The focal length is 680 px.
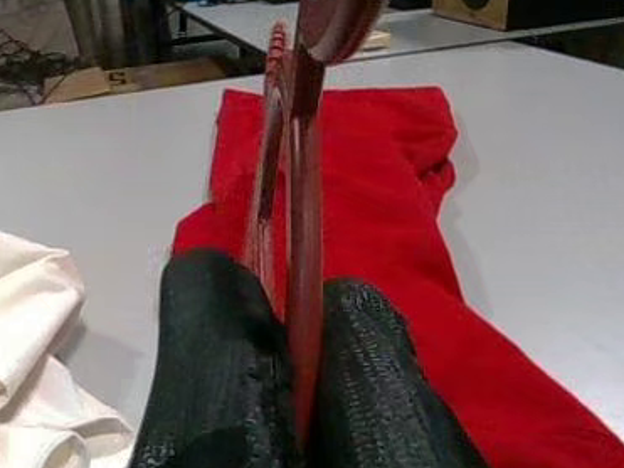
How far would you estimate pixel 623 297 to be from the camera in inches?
15.25

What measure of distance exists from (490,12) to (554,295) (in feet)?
2.54

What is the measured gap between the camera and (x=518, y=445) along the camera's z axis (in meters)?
0.24

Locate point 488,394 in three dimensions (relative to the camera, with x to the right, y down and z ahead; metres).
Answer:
(0.066, 0.061, 0.269)

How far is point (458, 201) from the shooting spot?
19.85 inches

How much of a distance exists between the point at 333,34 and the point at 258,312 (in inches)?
1.15

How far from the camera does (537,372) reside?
0.925 ft

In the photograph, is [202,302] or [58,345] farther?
[58,345]

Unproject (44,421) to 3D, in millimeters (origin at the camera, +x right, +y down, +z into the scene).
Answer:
(-116, 82, 286)

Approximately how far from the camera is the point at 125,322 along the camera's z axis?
0.37 metres

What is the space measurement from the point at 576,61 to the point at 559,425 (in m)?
0.72

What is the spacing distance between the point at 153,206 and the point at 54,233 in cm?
7.8

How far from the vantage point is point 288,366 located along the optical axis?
2.77 inches

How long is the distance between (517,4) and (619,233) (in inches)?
25.95

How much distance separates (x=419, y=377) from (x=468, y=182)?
482 millimetres

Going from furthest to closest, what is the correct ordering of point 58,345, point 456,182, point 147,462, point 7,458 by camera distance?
point 456,182
point 58,345
point 7,458
point 147,462

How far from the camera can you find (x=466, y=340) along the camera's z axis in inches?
11.97

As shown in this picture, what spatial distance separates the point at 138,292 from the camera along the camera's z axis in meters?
0.40

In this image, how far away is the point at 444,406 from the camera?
6.8 centimetres

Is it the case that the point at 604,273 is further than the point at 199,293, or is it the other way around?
the point at 604,273

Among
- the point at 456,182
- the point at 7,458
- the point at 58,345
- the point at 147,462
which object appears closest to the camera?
the point at 147,462

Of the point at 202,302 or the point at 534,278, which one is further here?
the point at 534,278

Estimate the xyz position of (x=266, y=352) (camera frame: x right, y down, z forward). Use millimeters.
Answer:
(-5, 12, 67)
